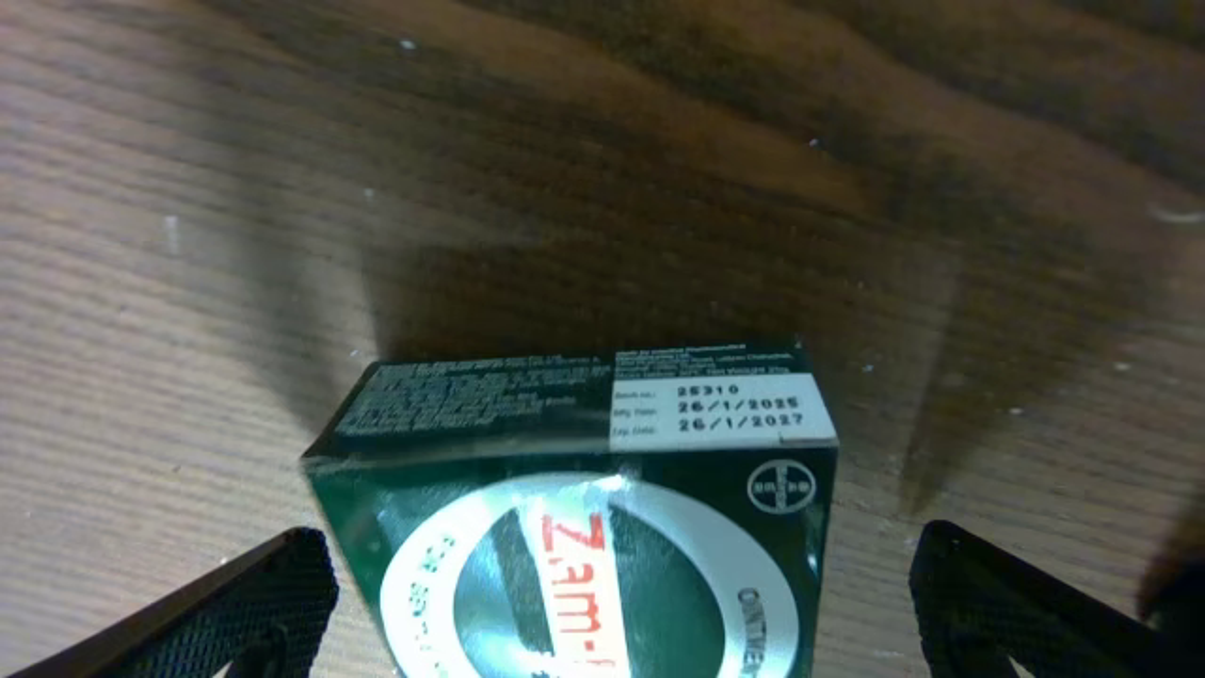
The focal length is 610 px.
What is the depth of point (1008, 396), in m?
0.089
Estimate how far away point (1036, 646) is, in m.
0.069
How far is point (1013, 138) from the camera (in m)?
0.073
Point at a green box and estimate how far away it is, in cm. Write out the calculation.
Position in the image: (575, 500)
Edge pixels: (330, 522), (826, 509)
Apparent size = sqrt((826 - 330)^2 + (522 - 509)^2) = 496 px
Real size: about 5.9 cm
Depth = focal length * real size / apparent size = 610 * 5.9 / 496 = 7.3 cm
